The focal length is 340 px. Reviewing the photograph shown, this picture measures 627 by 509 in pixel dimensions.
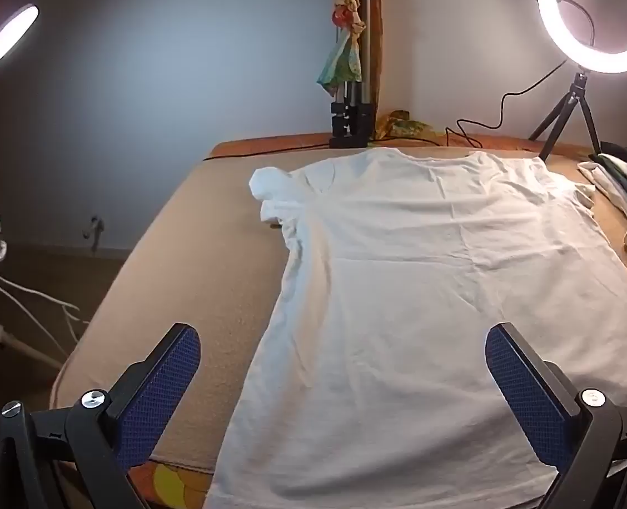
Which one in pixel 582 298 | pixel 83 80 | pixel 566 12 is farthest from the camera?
pixel 83 80

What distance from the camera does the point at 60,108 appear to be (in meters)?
0.557

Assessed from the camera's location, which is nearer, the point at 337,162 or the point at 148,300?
the point at 148,300

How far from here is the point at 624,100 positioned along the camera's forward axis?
0.448 m

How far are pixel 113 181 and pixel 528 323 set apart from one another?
2.645ft

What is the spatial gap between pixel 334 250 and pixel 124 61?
1.797 ft

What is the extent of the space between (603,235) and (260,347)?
403 mm

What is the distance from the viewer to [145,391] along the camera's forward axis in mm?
76

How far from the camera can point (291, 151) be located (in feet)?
1.829

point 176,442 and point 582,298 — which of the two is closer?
point 176,442

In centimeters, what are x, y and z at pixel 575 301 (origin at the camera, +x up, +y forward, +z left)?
(-5.0, 25.2, -24.4)

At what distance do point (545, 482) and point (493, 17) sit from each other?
625mm

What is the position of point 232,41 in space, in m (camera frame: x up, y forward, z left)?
(0.354, 0.486, 0.146)

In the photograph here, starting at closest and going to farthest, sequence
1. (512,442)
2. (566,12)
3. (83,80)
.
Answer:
(512,442) → (566,12) → (83,80)

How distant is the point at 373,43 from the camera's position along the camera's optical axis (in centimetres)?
44.6

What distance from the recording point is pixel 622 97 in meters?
0.445

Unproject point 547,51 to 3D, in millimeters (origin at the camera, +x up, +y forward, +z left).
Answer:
(363, 429, -418)

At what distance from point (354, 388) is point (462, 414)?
77mm

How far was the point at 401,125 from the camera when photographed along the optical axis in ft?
1.853

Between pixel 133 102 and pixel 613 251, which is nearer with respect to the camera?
pixel 613 251

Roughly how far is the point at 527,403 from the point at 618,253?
1.271 ft

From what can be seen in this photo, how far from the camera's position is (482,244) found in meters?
0.327

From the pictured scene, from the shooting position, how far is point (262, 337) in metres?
0.276
